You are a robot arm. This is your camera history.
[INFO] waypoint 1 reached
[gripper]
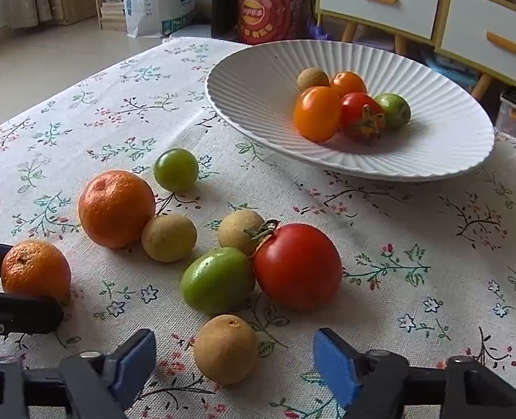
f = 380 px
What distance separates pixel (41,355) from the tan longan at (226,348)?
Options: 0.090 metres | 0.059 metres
0.090 metres
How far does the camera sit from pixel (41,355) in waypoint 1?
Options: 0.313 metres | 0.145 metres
0.145 metres
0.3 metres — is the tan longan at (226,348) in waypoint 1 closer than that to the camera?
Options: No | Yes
Yes
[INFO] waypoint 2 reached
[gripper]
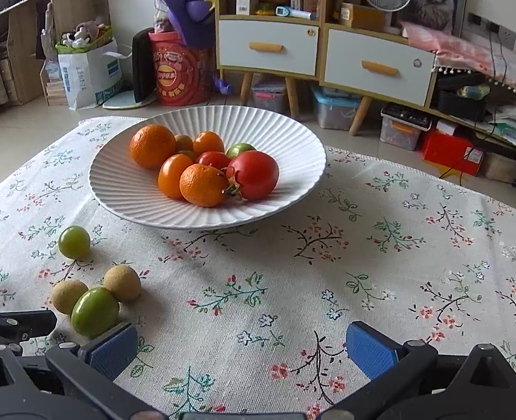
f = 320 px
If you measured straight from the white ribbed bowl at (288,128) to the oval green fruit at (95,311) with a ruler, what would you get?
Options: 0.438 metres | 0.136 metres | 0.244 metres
0.244 metres
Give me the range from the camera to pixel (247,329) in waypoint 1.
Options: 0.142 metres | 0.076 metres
0.142 metres
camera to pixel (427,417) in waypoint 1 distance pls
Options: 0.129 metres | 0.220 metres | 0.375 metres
0.129 metres
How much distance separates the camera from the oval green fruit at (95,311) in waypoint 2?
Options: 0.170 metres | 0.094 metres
0.170 metres
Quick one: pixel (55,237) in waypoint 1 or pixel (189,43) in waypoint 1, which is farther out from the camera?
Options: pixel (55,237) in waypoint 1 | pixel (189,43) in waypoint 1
pixel (189,43) in waypoint 1
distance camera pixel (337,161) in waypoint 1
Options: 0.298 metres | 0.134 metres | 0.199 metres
0.199 metres
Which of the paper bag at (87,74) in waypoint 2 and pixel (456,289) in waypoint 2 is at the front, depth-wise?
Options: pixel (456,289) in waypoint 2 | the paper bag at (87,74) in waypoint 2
pixel (456,289) in waypoint 2
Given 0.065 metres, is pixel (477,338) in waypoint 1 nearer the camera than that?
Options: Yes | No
No
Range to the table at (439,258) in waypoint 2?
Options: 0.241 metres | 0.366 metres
0.241 metres
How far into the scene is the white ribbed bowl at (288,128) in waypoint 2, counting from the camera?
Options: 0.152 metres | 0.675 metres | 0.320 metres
0.320 metres
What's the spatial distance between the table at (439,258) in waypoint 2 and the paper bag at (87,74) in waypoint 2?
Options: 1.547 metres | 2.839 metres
1.547 metres
